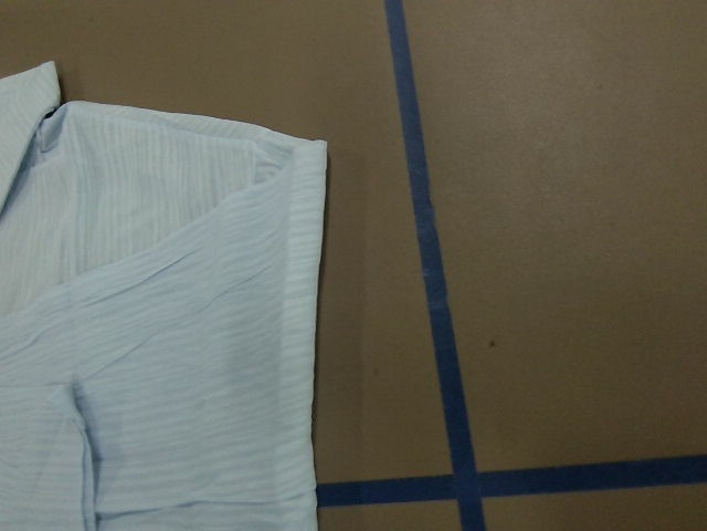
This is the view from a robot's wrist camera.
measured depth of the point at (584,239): 22.4 cm
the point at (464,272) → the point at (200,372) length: 14.1 cm
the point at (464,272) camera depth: 23.7 cm
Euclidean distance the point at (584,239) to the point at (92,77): 32.7 cm
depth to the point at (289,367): 23.6 cm
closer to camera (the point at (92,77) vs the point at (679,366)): The point at (679,366)
